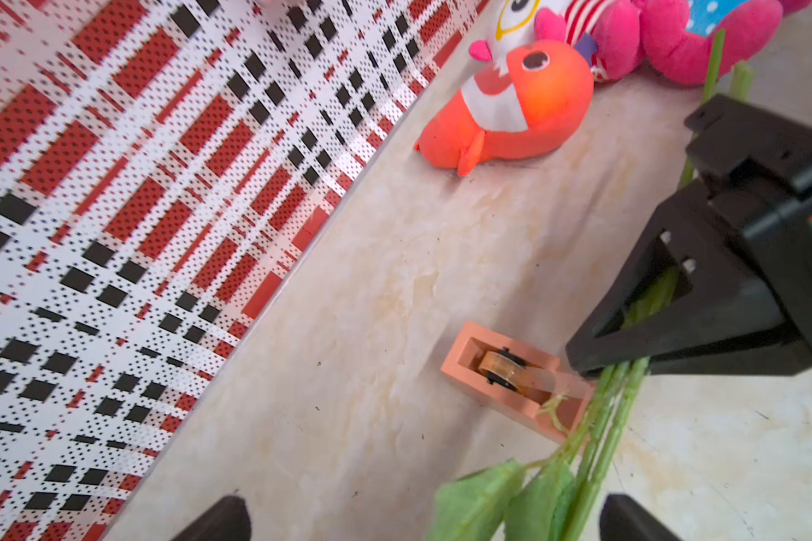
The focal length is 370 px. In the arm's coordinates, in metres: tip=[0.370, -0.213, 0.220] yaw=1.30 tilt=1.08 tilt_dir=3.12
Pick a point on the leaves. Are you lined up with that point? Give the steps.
Leaves: at (464, 527)
Spot straight below the gripper: (472, 524)
Error right in the picture ≈ -0.003 m
Error up in the picture ≈ 0.000 m
Picture right, in the arm's axes = (cos(yaw), sin(yaw)) = (cos(1.30), sin(1.30)) = (0.267, 0.964)
Picture up, in the arm's axes = (-sin(yaw), cos(yaw)) = (-0.964, 0.267)
Move = error right × picture right + error up × picture up = -0.003 × (0.267, 0.964) + 0.000 × (-0.964, 0.267) = (-0.001, -0.003) m
Target = tip + move = (0.370, -0.213) + (-0.001, -0.003) = (0.369, -0.216) m
Distance to move = √((-0.001)² + (-0.003)²) = 0.003 m
Lined up (within 0.02 m)? 0.003 < 0.02, so yes
